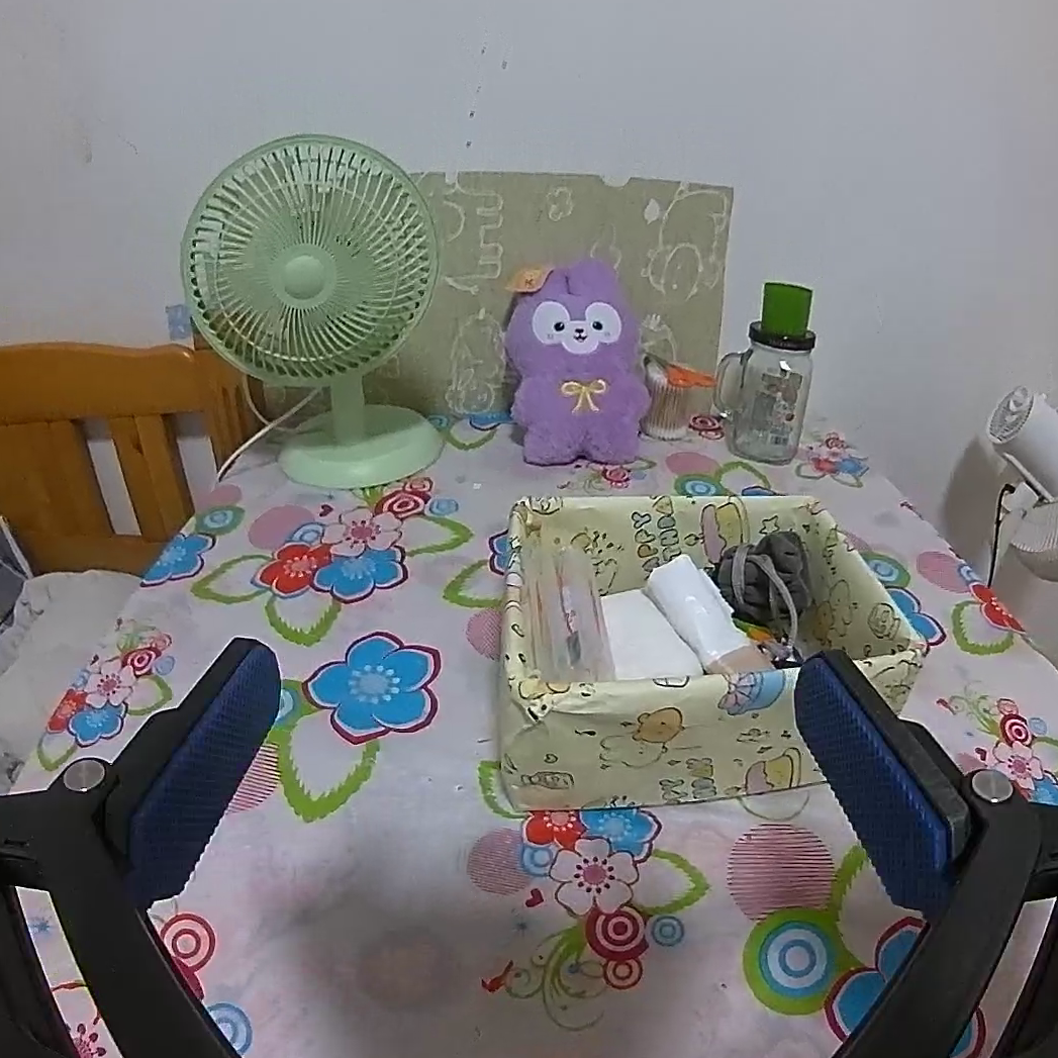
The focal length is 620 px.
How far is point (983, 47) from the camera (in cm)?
53.5
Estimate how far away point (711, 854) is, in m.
0.250
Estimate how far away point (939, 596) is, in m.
0.421
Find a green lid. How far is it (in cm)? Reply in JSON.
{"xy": [788, 305], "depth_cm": 56.8}
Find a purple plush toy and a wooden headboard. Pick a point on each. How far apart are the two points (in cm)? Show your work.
Purple plush toy: at (569, 332), depth ≈ 61.2 cm
Wooden headboard: at (2, 419), depth ≈ 66.4 cm
Difference across the image ≈ 81.8 cm
Depth difference = 66.4 - 61.2 = 5.2 cm
Total distance = sqrt(difference across the image^2 + depth difference^2) = sqrt(81.8^2 + 5.2^2) = 82.0 cm
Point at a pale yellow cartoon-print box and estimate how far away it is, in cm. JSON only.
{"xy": [681, 739], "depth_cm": 24.3}
